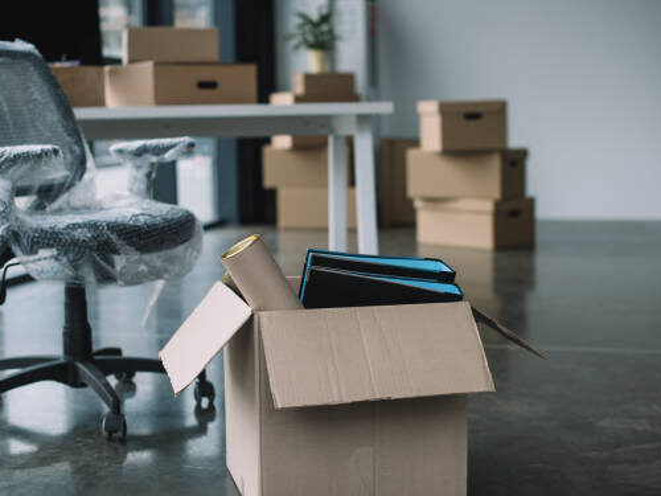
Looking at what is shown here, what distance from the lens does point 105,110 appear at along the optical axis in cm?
251

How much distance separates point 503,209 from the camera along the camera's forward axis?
4.96m

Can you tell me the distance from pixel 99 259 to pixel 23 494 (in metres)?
0.54

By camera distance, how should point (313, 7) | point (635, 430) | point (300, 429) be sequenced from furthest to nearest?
point (313, 7) → point (635, 430) → point (300, 429)

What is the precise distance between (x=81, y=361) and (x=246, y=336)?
0.76 m

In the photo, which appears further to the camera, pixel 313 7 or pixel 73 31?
pixel 313 7

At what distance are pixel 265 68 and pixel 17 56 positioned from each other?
160 inches

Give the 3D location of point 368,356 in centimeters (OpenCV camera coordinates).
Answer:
(6, 16, 138)

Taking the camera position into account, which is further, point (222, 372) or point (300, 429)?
point (222, 372)

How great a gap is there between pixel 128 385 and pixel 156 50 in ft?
3.45

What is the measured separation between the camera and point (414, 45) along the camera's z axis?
6.66 meters

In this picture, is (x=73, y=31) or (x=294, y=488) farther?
(x=73, y=31)

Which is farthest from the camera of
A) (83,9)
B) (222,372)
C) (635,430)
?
(83,9)

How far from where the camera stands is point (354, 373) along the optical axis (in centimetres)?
136

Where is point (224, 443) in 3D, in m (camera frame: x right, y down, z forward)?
(-0.21, 0.39, 1.87)

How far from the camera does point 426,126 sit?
16.8 ft

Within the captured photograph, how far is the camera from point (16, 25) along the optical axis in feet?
8.57

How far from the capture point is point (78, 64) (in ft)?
9.64

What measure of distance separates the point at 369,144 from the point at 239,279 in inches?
53.5

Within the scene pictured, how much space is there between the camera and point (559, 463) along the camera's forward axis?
1742 millimetres

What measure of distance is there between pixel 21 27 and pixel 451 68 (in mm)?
4417

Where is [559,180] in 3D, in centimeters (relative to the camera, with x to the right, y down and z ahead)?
(162, -47, 655)

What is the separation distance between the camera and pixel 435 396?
1.46m
